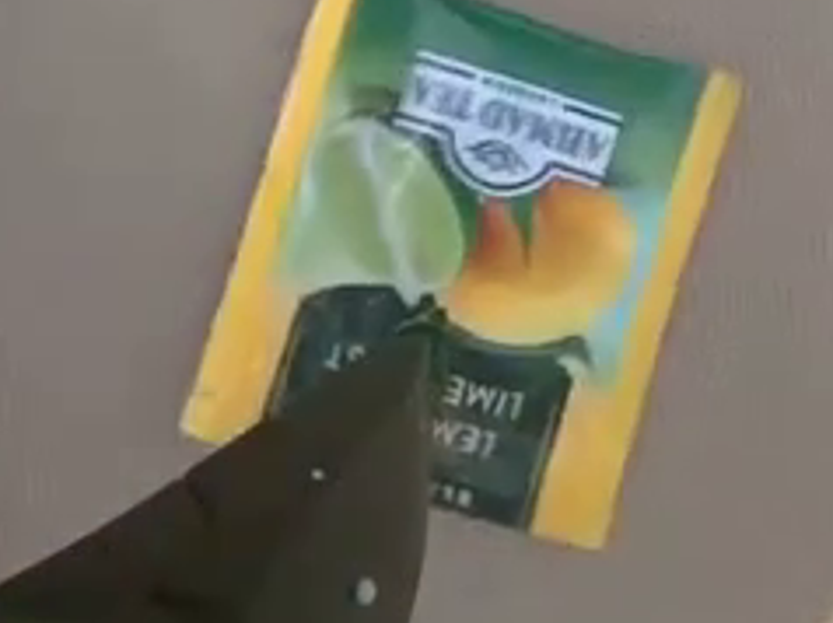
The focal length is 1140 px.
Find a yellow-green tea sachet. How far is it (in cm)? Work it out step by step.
Pixel: (491, 159)
Opposite edges: (262, 187), (666, 312)
Size in the image = √((666 − 262)² + (312 − 187)²) = 423 px
Actual size ≈ 6.4 cm
Depth = focal length × actual size ÷ size in the image = 1140 × 6.4 ÷ 423 = 17.2 cm
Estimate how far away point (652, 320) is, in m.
0.176
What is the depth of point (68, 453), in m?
0.170
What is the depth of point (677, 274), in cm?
17.7
